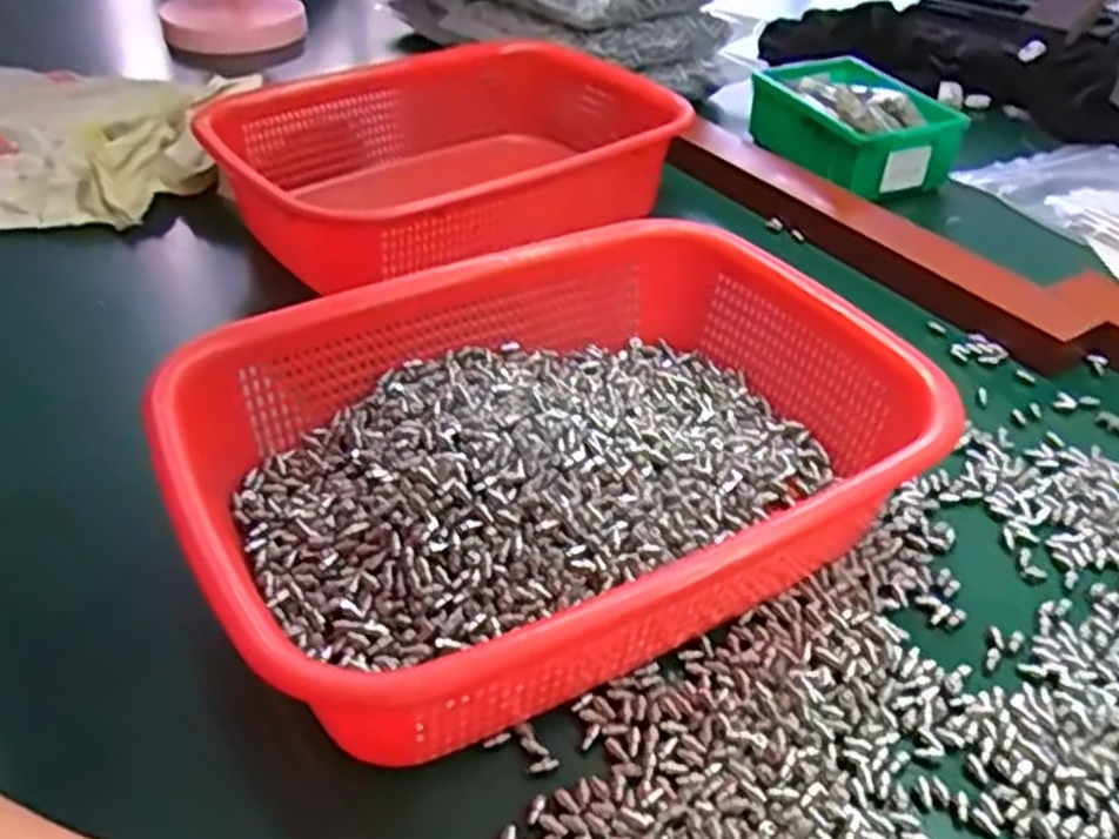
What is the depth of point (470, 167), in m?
0.58
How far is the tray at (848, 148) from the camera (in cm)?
69.9
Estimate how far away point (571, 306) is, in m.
0.35
